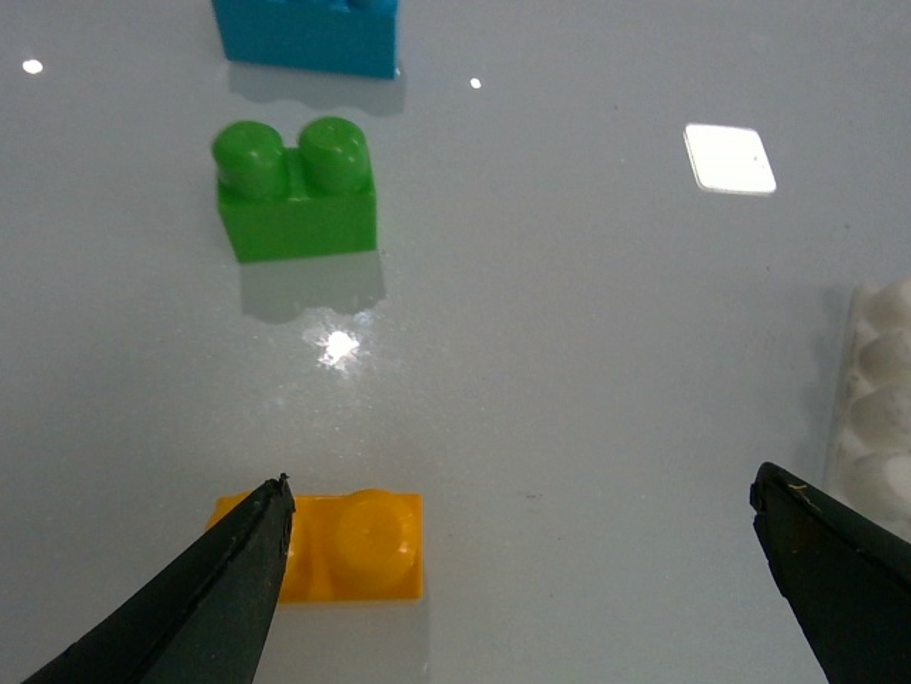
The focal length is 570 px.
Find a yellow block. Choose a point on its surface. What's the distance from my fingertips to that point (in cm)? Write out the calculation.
Where the fingertips would meet: pixel (505, 470), depth ≈ 10.2 cm
Yellow block: pixel (356, 549), depth ≈ 16.0 cm
Ahead = object depth - fingertip depth = 16.0 - 10.2 = 5.8 cm
Right of the fingertips ≈ -3.7 cm
Down from the fingertips ≈ 3.5 cm
Distance = √(ahead² + right² + down²) = √(5.8² + (-3.7)² + 3.5²) = 7.7 cm
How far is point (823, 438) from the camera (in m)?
0.263
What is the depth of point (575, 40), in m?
0.382
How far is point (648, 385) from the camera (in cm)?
26.5
